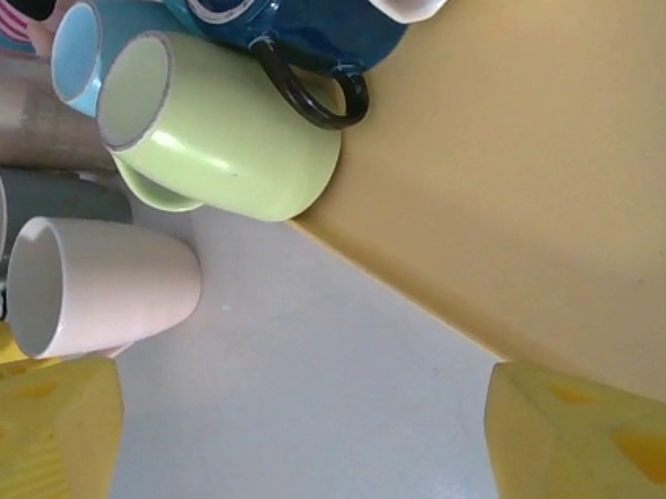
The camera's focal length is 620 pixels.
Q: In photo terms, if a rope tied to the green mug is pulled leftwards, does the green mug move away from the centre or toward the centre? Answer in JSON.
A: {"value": "away from the centre"}
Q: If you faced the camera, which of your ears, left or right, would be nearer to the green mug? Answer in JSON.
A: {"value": "right"}
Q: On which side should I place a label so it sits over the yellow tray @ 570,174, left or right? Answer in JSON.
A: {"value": "right"}
